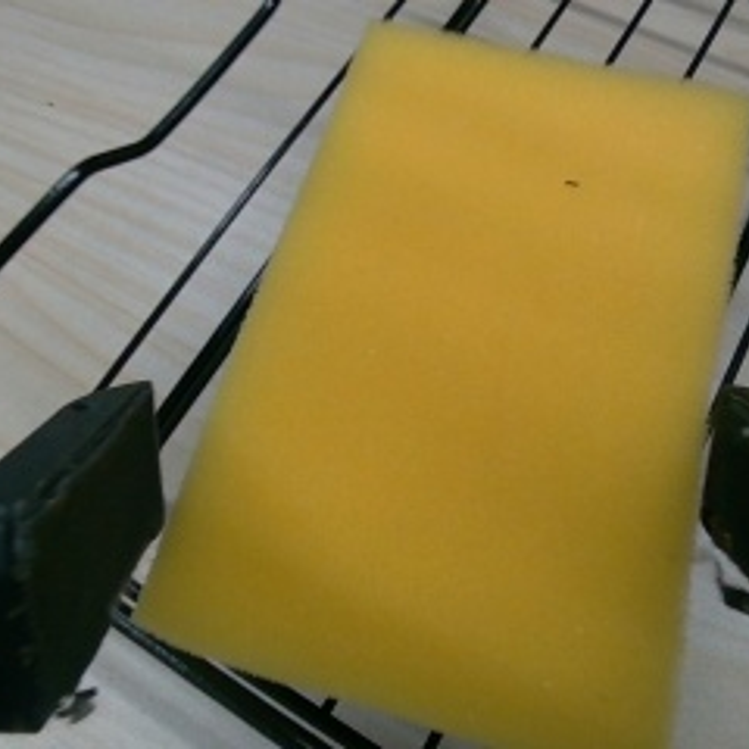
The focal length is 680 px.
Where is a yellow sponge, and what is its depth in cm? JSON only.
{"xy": [422, 557], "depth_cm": 8.9}
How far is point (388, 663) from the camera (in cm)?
9.1
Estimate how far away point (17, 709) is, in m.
0.065
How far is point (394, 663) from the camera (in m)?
0.092
